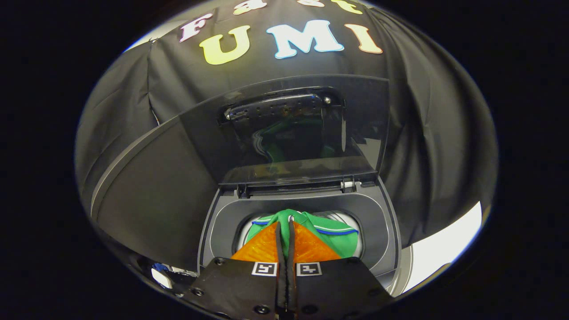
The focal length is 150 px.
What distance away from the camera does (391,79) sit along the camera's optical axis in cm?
53.2

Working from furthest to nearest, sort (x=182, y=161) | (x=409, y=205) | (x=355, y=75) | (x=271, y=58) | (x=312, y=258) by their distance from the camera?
(x=409, y=205), (x=271, y=58), (x=182, y=161), (x=355, y=75), (x=312, y=258)

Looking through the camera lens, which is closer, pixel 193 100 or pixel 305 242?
pixel 305 242

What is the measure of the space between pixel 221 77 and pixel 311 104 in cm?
74.4

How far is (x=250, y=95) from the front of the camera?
187 mm

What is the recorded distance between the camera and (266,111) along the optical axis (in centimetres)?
19.5

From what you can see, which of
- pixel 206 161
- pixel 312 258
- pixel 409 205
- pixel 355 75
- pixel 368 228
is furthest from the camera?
pixel 409 205

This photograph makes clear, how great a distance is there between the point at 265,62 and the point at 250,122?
636 mm

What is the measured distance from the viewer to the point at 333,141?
0.233 metres

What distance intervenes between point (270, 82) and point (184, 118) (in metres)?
0.184

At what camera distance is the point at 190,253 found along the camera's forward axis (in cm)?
19.5

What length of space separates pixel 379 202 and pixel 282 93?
0.915 ft

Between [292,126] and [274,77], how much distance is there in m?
0.600

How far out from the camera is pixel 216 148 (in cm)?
25.8

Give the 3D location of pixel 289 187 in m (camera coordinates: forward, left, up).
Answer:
(0.301, -0.001, -0.052)

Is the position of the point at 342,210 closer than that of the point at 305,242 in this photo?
No

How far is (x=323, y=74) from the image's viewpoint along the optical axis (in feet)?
0.520

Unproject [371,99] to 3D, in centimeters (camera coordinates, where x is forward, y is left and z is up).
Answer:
(17.3, -12.5, 11.7)

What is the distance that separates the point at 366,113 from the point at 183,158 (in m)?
0.353

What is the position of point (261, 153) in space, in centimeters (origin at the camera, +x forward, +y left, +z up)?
(25.8, 4.9, 2.6)

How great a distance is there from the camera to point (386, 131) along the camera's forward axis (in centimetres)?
21.0

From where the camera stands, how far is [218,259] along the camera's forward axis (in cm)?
6.2

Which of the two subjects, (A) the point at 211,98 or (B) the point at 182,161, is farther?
(B) the point at 182,161
